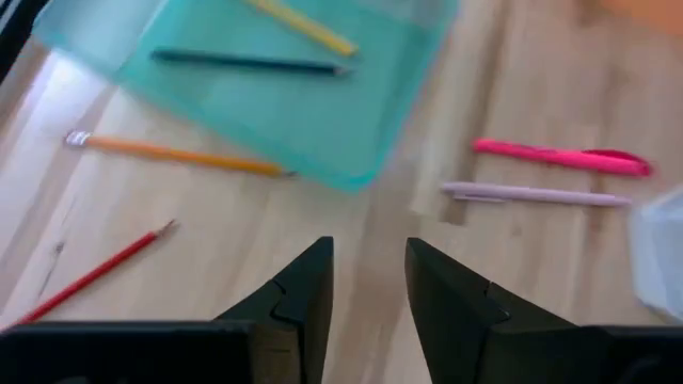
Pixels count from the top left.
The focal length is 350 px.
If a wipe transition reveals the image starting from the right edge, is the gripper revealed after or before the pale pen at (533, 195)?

After

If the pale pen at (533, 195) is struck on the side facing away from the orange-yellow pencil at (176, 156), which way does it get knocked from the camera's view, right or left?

Left

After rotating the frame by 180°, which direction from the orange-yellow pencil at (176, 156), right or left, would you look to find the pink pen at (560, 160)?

Left

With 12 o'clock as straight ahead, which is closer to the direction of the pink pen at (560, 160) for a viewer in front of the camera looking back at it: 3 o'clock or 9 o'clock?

9 o'clock

